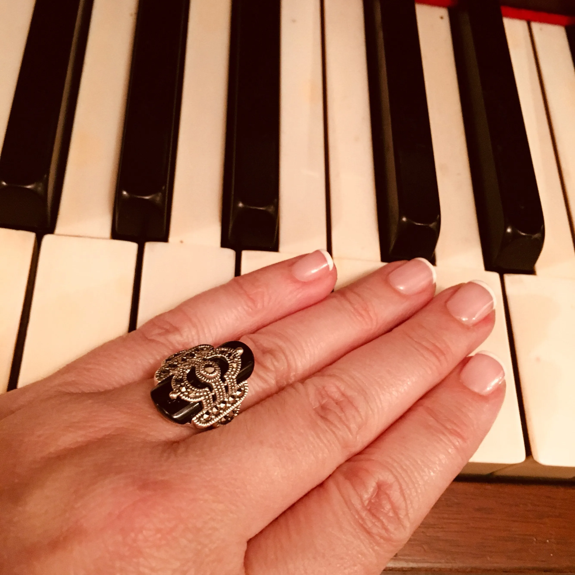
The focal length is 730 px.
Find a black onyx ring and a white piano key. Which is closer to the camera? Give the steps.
Black onyx ring: pixel (204, 384), depth: about 13.9 cm
White piano key: pixel (447, 142), depth: about 17.9 cm
Depths: 13.9 < 17.9
Closer to the camera: black onyx ring
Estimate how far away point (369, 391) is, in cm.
14.9
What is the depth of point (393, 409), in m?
0.15
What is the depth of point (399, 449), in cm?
14.5
